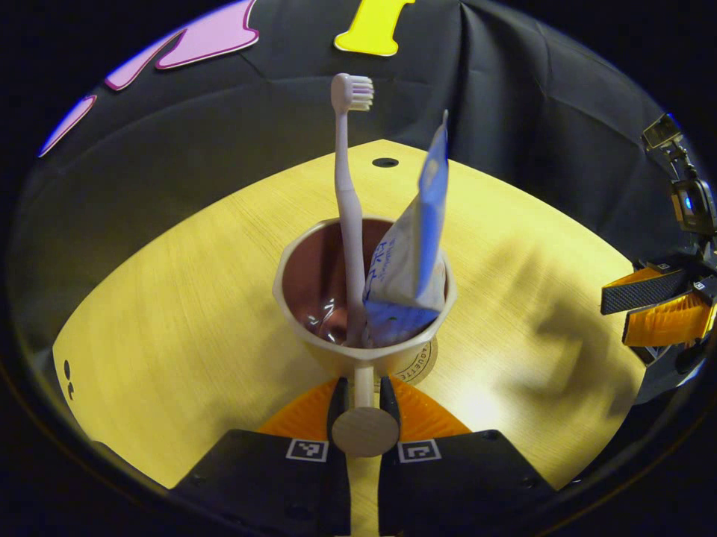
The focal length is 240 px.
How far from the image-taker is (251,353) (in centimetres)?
20.4

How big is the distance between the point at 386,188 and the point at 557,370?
0.387m

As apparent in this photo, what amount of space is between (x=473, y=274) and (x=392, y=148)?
0.411m

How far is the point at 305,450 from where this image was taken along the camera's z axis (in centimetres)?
5.5

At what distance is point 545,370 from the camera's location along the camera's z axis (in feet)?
0.558

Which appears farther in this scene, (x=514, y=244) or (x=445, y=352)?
(x=514, y=244)

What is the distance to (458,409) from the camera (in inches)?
6.35

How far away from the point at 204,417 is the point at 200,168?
1.353ft

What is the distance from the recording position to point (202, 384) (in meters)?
0.179

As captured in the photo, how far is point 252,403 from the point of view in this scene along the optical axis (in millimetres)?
172

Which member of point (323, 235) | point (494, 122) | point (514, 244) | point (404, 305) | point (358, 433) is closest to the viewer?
point (358, 433)

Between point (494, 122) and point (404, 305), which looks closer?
point (404, 305)

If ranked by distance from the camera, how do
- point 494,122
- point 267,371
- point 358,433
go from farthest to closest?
point 494,122 → point 267,371 → point 358,433

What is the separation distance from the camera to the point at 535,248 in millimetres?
277

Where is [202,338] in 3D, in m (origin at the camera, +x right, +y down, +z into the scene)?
(-0.172, 0.085, 0.212)

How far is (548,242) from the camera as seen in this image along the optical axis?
0.284 m

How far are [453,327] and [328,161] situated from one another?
0.424 metres

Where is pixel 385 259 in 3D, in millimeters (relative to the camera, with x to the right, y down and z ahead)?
(12, -4, 102)

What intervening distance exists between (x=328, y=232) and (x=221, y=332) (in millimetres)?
184

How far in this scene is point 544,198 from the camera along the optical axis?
0.534 m

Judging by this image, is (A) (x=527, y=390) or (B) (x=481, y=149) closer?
(A) (x=527, y=390)

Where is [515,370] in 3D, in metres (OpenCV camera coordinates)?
(0.155, 0.114, 0.178)

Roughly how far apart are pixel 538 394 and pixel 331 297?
0.762 feet
